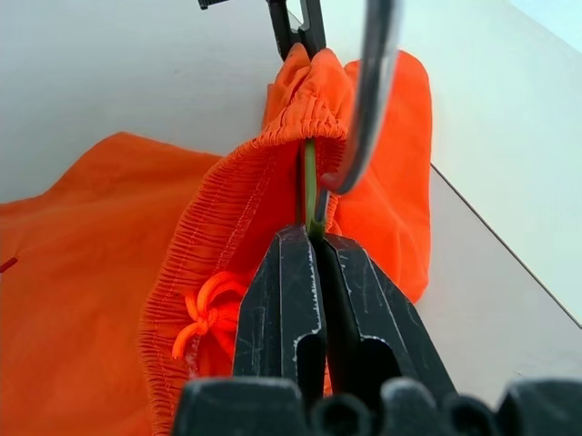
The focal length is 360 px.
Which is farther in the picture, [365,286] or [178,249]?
[178,249]

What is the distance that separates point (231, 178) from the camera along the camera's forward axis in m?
0.11

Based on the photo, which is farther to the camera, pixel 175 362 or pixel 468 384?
pixel 468 384

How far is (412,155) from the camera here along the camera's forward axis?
0.25 meters

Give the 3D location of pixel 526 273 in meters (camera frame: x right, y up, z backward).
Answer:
(0.156, -0.037, -0.230)

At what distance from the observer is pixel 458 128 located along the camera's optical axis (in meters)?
0.31

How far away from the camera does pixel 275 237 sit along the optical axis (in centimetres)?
8.1

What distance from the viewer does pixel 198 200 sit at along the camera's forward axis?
11.5 centimetres

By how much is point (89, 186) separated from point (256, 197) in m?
0.17

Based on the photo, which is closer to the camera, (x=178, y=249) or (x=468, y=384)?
(x=178, y=249)

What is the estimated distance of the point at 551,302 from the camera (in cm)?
22.0

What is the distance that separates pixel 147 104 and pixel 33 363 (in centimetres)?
20.1

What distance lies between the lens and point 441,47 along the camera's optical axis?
1.252ft

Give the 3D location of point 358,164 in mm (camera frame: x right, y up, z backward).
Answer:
(16, 12, -80)

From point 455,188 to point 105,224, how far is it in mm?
242

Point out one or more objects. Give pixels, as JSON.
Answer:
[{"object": "wire hanger", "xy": [311, 195]}]

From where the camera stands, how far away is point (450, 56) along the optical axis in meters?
0.38
